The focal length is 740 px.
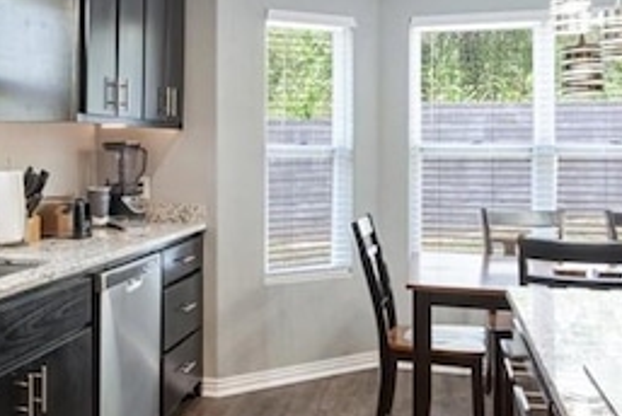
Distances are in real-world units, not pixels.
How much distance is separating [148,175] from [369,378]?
5.81 ft

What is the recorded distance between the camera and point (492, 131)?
465cm

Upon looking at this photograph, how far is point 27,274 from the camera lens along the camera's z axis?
2232 millimetres

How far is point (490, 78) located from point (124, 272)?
2.70 m

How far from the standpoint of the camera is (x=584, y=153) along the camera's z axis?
4.54 m

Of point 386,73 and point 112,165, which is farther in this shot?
point 386,73

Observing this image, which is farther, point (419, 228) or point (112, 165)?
point (419, 228)

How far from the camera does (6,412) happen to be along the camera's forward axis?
2114mm

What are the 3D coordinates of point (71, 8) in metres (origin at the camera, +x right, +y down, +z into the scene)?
(-0.98, -0.82, 2.89)

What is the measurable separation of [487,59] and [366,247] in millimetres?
1791

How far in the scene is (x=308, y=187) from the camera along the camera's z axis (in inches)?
177

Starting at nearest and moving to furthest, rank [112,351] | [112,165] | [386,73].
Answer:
[112,351] → [112,165] → [386,73]

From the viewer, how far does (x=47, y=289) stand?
2346 millimetres

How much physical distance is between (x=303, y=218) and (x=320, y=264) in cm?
30

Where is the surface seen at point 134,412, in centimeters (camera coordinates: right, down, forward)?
(-75, 85, 309)

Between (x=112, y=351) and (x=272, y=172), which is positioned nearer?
(x=112, y=351)

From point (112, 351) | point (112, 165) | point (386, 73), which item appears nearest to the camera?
point (112, 351)

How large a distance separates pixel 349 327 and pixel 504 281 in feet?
5.33

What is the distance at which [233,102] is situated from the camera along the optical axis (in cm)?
412

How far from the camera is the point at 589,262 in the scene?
9.21 feet

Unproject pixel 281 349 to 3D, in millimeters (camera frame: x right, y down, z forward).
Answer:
(-188, 815, 4375)

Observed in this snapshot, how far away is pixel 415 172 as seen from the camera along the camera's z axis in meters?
4.71

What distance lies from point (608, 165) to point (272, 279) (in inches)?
81.1
